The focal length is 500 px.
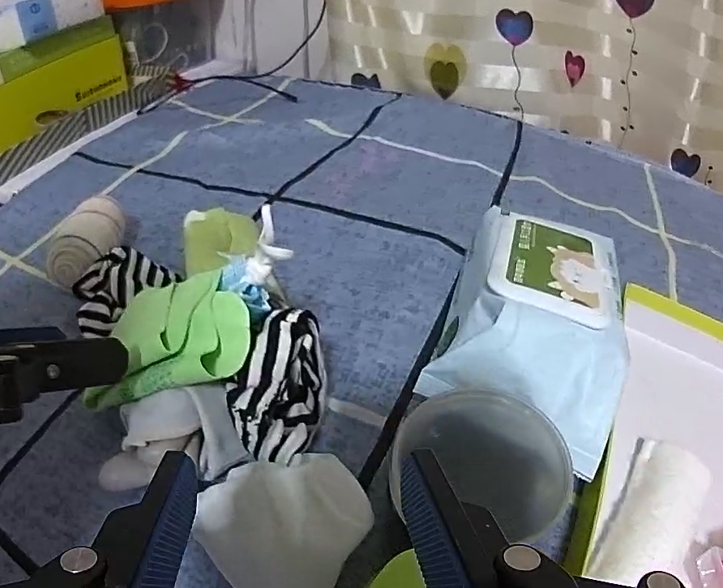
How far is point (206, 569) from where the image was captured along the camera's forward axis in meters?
0.181

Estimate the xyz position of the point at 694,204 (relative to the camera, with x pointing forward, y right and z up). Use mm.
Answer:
(468, 380, 107)

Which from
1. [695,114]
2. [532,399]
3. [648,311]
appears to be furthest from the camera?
[695,114]

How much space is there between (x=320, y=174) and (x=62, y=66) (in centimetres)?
41.3

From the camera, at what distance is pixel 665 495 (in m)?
0.190

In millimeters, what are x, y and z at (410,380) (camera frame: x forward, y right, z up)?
(268, 27, -47)

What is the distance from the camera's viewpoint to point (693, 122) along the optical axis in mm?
521

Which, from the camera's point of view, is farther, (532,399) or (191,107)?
(191,107)

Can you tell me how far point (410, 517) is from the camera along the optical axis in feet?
0.346

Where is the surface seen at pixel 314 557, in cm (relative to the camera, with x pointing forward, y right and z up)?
(15.6, -1.4, -9.1)

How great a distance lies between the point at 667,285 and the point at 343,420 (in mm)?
290

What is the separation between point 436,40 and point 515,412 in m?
0.550

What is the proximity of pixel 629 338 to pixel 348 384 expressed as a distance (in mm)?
192

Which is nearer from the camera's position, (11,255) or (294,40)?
(11,255)

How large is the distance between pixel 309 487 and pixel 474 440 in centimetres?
6.4

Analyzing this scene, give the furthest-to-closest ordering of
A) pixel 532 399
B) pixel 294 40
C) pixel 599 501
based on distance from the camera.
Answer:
pixel 294 40 → pixel 532 399 → pixel 599 501

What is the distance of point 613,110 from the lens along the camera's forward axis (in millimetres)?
600

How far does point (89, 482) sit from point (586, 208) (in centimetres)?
44.5

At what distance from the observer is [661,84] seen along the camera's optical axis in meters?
0.529

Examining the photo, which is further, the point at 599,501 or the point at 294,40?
the point at 294,40

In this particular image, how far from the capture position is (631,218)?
428 mm

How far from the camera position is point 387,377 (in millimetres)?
268

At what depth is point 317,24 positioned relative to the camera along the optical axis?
0.714m
